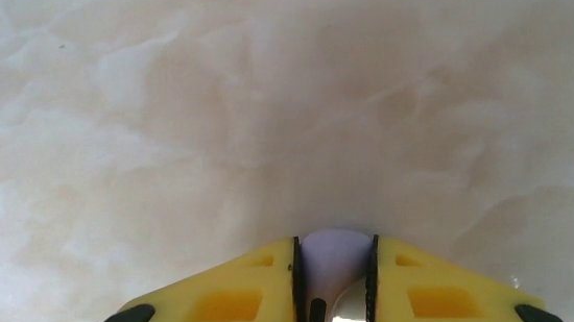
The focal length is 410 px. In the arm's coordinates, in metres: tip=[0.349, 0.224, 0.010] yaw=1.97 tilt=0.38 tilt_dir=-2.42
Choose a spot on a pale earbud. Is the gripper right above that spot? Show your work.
Pale earbud: at (334, 253)
Spot straight below the gripper: (336, 261)
Error right in the picture ≈ 0.000 m
Error up in the picture ≈ 0.004 m
Picture right, in the arm's axes = (cos(yaw), sin(yaw)) = (cos(1.97), sin(1.97)) = (-0.389, 0.921)
Picture up, in the arm's axes = (-sin(yaw), cos(yaw)) = (-0.921, -0.389)
Move = error right · picture right + error up · picture up = 0.000 · (-0.389, 0.921) + 0.004 · (-0.921, -0.389) = (-0.004, -0.002) m
Target = tip + move = (0.349, 0.224) + (-0.004, -0.002) = (0.345, 0.222) m
Length of the move = √((-0.004)² + (-0.002)²) = 0.004 m
Lined up (within 0.02 m)? 0.004 < 0.02, so yes
